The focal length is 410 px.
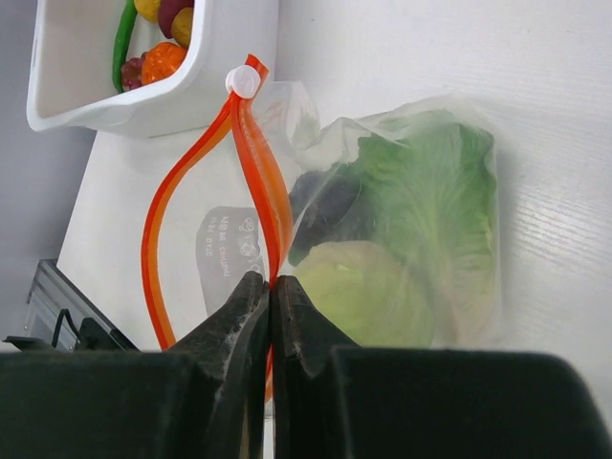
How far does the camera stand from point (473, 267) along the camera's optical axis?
0.33 meters

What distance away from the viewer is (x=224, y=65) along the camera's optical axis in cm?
38.0

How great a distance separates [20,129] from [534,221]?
0.71 m

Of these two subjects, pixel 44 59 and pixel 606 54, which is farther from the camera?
pixel 44 59

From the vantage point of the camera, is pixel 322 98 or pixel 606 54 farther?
pixel 322 98

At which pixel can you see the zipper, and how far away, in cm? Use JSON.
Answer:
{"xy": [266, 186], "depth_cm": 14.2}

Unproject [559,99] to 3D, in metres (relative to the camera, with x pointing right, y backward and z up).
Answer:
(0.195, -0.329, 0.100)

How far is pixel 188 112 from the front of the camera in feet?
1.48

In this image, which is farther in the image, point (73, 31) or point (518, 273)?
point (73, 31)

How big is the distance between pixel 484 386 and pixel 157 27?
26.50 inches

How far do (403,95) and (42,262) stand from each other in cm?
69.9

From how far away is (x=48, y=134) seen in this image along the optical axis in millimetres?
653

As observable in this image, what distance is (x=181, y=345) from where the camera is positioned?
81 millimetres

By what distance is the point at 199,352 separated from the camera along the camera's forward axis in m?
0.08

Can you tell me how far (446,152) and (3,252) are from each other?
73.0cm

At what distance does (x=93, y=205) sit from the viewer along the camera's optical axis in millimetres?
658

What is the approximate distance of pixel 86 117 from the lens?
0.44 m

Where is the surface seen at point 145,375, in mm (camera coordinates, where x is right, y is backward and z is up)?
(-14, -34, -12)
